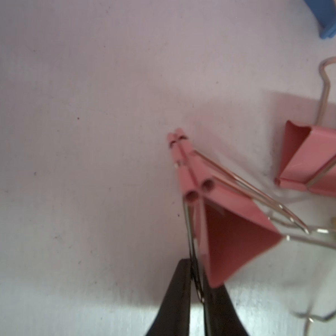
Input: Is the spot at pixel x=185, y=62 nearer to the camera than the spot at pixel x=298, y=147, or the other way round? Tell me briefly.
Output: The spot at pixel x=298, y=147, it seems.
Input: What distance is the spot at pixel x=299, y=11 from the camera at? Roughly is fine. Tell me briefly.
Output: Approximately 89 millimeters.
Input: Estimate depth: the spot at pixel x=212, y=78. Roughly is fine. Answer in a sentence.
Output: I'd estimate 96 millimeters.
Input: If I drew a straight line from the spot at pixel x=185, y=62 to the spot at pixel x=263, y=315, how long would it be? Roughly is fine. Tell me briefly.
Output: Estimated: 133 millimeters.
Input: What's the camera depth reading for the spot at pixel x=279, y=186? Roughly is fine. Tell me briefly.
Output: Close to 89 millimeters.
